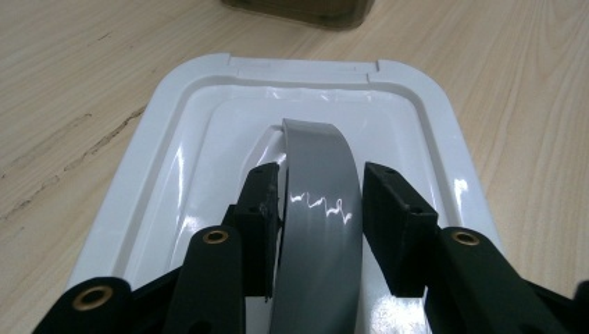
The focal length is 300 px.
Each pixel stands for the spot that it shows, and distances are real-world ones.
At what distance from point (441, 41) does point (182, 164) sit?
202mm

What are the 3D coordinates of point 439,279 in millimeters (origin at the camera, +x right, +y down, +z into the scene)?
(32, 25, 66)

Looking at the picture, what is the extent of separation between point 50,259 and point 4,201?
0.04 metres

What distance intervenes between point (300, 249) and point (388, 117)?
11.0cm

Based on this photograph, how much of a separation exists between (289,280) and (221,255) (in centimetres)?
2.5

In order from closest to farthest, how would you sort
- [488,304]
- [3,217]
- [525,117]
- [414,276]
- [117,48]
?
[488,304] → [414,276] → [3,217] → [525,117] → [117,48]

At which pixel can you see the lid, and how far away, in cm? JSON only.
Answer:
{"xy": [202, 118], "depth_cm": 17.0}

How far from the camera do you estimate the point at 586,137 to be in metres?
0.17

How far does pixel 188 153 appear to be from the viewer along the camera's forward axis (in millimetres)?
157

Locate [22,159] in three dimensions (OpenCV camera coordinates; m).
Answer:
(-0.144, -0.004, 0.159)

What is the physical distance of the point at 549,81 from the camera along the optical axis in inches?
7.83

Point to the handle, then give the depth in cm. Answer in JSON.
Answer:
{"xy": [320, 160], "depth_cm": 9.5}

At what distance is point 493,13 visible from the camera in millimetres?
244

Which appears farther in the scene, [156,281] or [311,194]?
[311,194]

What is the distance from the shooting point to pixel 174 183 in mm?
148

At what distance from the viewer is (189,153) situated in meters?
0.16

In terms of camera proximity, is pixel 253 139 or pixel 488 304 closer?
pixel 488 304

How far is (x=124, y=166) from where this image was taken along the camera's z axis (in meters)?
0.15

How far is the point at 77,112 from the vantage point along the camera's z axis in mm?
178
